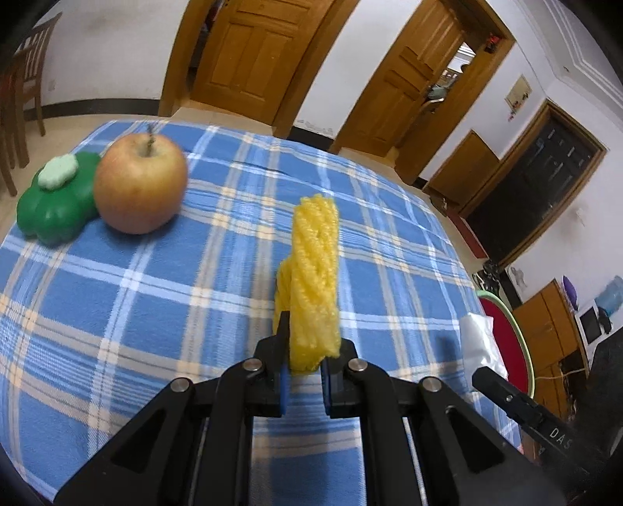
- What's the camera's distance to the spot at pixel <460, 169>? Roughly is fine.
- 7 feet.
- Compare the spot at pixel <392, 120> with the spot at pixel <211, 216>: which one is closer to the camera?
- The spot at pixel <211, 216>.
- At what distance from the camera does the spot at pixel <389, 96> appear? Roughly is fine.
- 6 feet.
- Camera distance of the spot at pixel <484, 172>? Roughly is fine.
- 7 feet.
